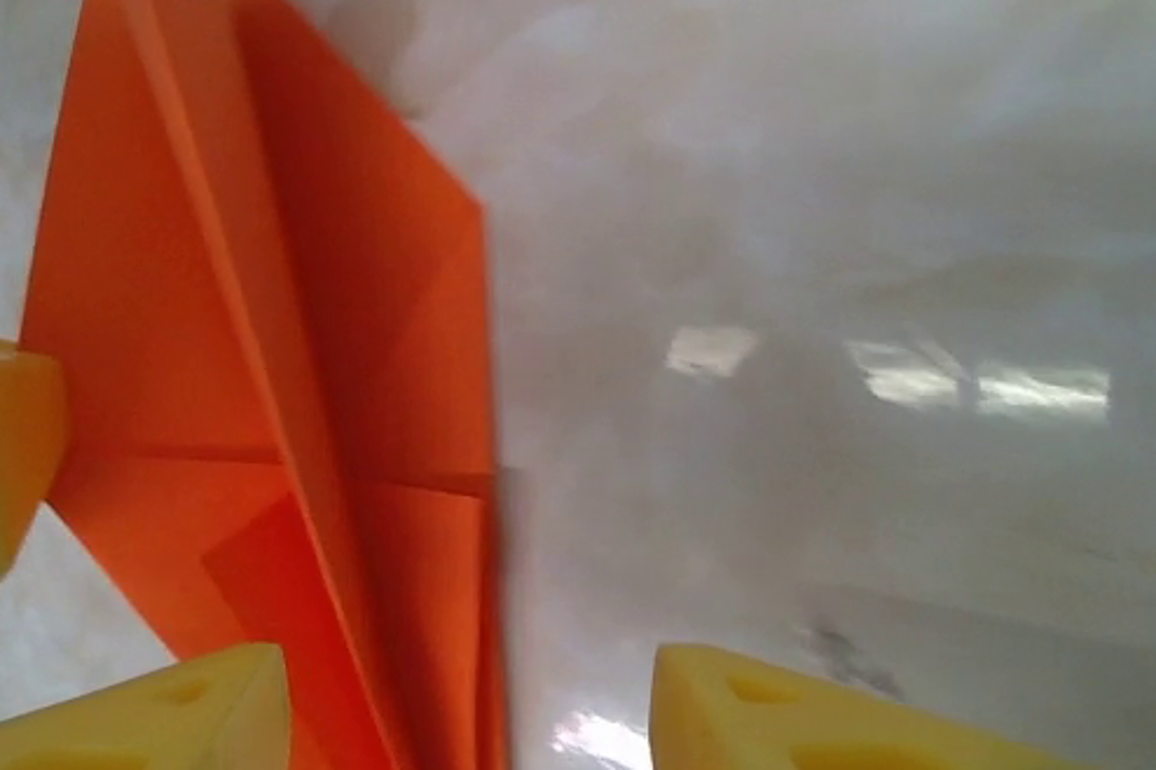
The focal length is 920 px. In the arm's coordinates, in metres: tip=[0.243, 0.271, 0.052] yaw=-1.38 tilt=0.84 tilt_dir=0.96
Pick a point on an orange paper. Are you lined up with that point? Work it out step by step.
Orange paper: at (270, 480)
Going straight down, the gripper lands at: (666, 620)
Error right in the picture ≈ -0.065 m
Error up in the picture ≈ 0.019 m
Picture right, in the arm's axes = (cos(yaw), sin(yaw)) = (cos(-1.38), sin(-1.38)) = (0.190, -0.982)
Picture up, in the arm's axes = (-sin(yaw), cos(yaw)) = (0.982, 0.190)
Move = error right × picture right + error up × picture up = -0.065 × (0.190, -0.982) + 0.019 × (0.982, 0.190) = (0.006, 0.067) m
Goal = tip + move = (0.243, 0.271) + (0.006, 0.067) = (0.249, 0.338) m
Distance to move = √(0.006² + 0.067²) = 0.067 m
Lined up (within 0.02 m)? 0.067 ≥ 0.02, so no
